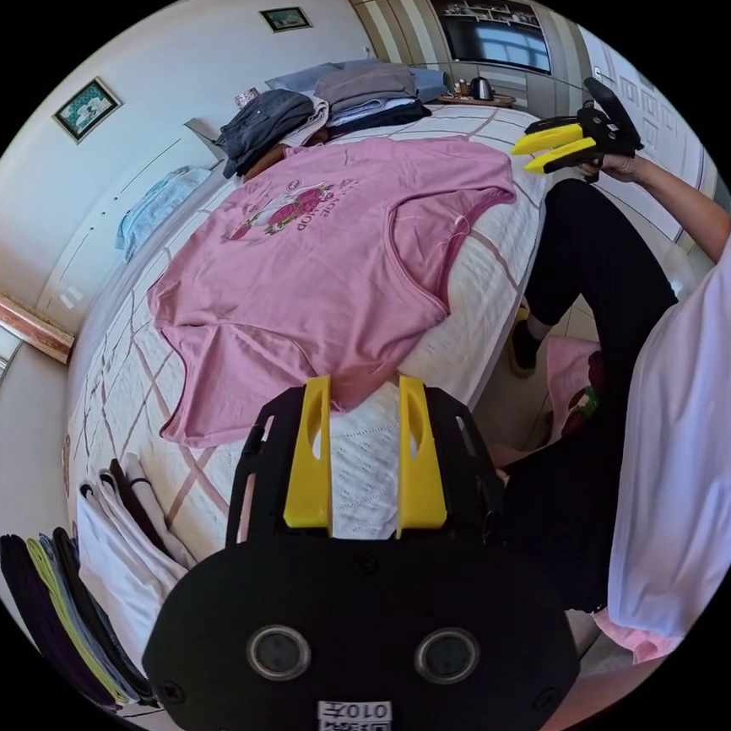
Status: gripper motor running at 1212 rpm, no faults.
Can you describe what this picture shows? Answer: A black and yellow gripper is held over a bed where a pink garment is spread out, with folded clothes around it and a person holding a second gripper on the right.
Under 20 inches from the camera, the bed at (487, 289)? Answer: yes
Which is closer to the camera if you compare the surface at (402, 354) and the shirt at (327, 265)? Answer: the surface at (402, 354)
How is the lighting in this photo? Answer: Bright and fairly even.
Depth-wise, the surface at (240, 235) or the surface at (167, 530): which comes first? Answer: the surface at (167, 530)
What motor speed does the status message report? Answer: 1212 rpm
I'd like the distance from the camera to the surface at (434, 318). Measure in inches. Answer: 8.2 inches
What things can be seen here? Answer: A bed, a pink garment, piles of folded clothes, two black and yellow grippers, framed pictures, a kettle, a screen on the wall and part of a person.
